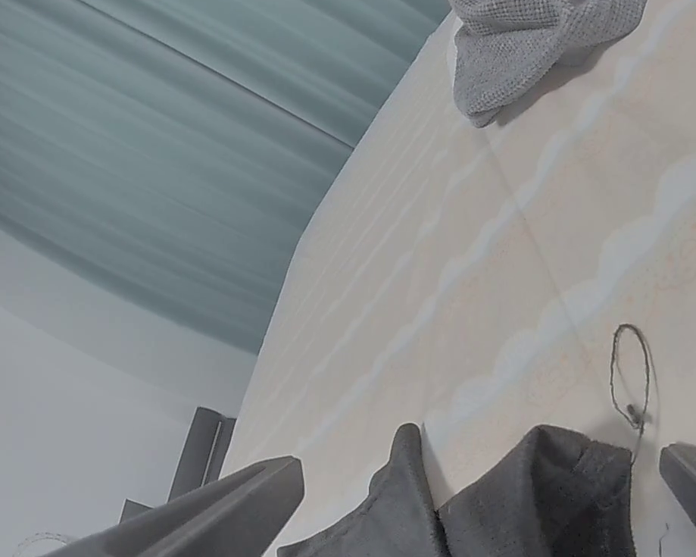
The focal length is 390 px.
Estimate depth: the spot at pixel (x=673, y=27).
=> approx. 4.2 inches
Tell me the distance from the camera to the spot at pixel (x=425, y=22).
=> approx. 47.7 inches
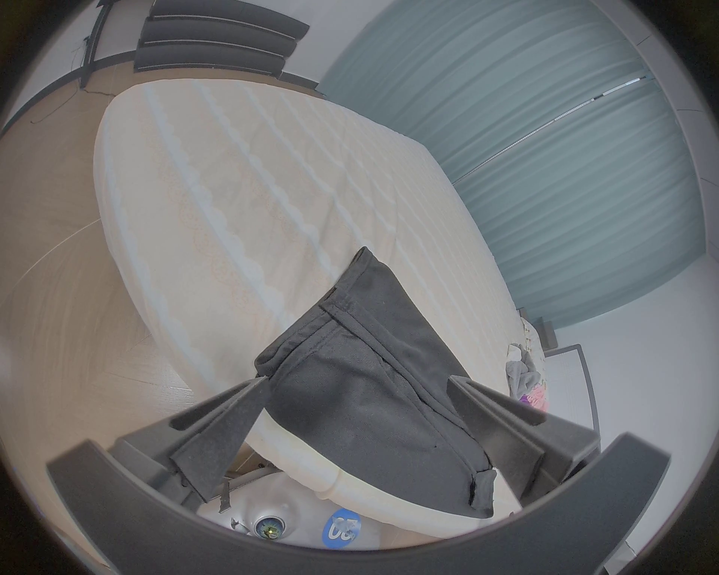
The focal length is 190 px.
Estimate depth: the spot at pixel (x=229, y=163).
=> approx. 6.3 inches
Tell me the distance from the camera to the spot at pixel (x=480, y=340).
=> approx. 17.7 inches
